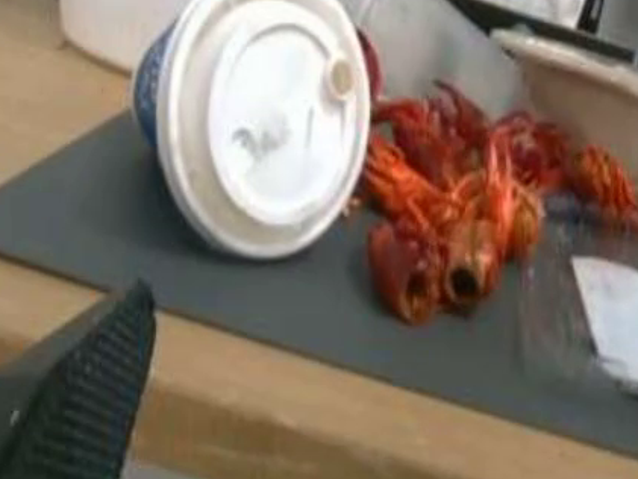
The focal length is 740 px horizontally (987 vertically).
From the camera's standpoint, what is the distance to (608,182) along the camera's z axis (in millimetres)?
419

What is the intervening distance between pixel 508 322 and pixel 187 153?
0.451 feet

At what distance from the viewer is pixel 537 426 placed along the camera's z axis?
237 mm

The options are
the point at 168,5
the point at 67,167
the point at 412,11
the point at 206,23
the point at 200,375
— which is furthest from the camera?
the point at 412,11

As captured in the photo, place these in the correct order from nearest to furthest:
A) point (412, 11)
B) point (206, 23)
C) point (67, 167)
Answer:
point (206, 23) → point (67, 167) → point (412, 11)

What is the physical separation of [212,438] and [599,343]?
0.17 metres

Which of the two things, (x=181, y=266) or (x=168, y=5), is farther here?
(x=168, y=5)

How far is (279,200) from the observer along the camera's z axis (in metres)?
0.28

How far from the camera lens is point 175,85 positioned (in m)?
0.26

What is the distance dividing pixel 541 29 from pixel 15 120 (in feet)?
1.58

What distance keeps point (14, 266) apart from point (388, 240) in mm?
131

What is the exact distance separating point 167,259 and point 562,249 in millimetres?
217

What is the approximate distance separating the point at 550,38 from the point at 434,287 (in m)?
0.46

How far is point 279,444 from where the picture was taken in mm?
215

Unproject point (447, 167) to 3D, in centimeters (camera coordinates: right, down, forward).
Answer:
(7.2, -2.9, 40.1)

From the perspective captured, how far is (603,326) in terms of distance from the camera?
0.31 m

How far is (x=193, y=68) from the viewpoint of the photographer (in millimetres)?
262

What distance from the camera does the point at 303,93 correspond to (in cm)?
27.9

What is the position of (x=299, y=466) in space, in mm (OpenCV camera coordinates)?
(-5, 49, 216)

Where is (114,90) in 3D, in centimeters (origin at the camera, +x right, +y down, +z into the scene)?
(-11.9, -6.6, 45.1)

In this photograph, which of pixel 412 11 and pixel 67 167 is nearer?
pixel 67 167

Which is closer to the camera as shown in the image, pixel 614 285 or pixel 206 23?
pixel 206 23

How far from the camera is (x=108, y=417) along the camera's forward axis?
0.10 metres
